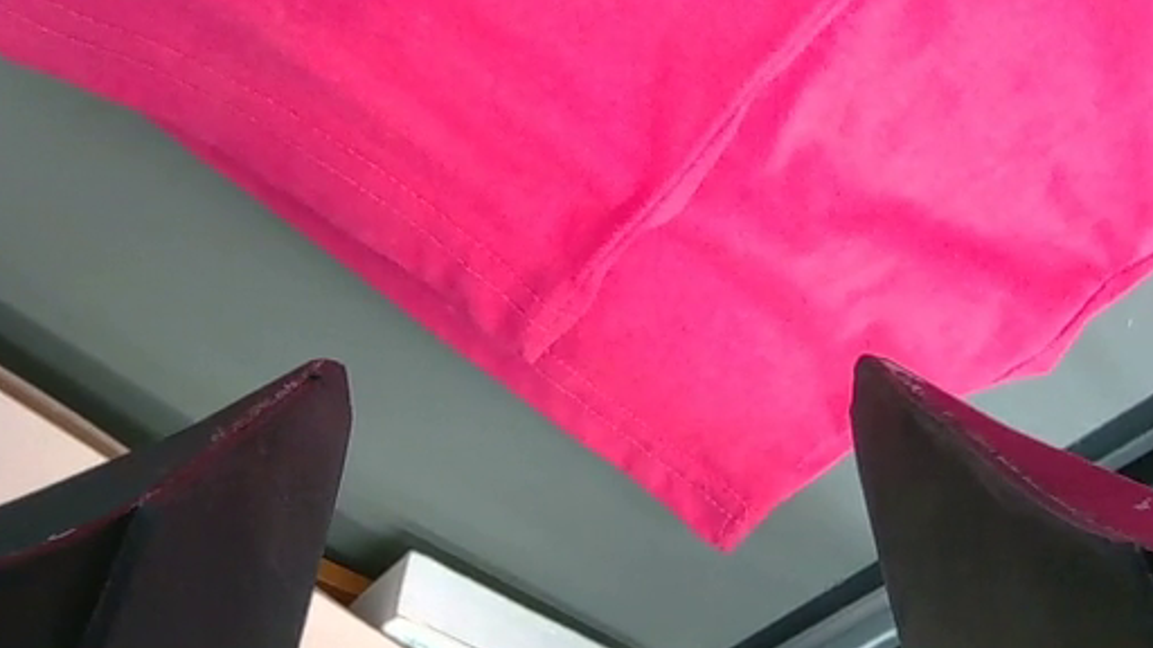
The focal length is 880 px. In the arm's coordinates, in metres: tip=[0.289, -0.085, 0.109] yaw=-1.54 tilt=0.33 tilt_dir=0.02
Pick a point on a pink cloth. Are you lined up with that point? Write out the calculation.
Pink cloth: at (710, 64)
Going straight down, the gripper lands at: (598, 157)
Offset right in the picture ~ 0.028 m
Offset up in the picture ~ 0.024 m
Picture right, in the arm's axes = (cos(yaw), sin(yaw)) = (cos(-1.54), sin(-1.54)) = (0.031, -1.000)
Picture up, in the arm's axes = (-sin(yaw), cos(yaw)) = (1.000, 0.031)
Move = offset right * picture right + offset up * picture up = 0.028 * (0.031, -1.000) + 0.024 * (1.000, 0.031) = (0.025, -0.027) m
Goal = tip + move = (0.289, -0.085) + (0.025, -0.027) = (0.314, -0.112) m
Length of the move = sqrt(0.025**2 + (-0.027)**2) = 0.037 m
Lined up (within 0.02 m)? 0.037 >= 0.02, so no
